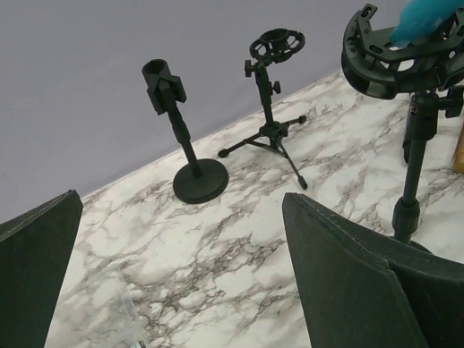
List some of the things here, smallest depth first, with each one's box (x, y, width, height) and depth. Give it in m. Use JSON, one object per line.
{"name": "black tripod stand", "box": [219, 29, 88, 161], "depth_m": 0.608}
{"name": "black ring stand", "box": [142, 59, 87, 145], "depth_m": 0.664}

